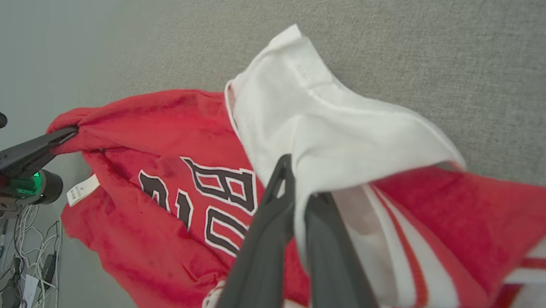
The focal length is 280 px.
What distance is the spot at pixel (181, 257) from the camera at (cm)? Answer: Close to 18.5 cm.
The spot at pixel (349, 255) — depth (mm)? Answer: I'd say 65 mm.
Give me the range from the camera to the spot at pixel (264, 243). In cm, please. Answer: Maybe 6.7 cm.
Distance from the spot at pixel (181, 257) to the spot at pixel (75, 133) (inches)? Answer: ~8.3 in
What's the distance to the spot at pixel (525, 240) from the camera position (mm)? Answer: Maybe 88 mm.
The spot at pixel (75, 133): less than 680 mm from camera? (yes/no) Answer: yes
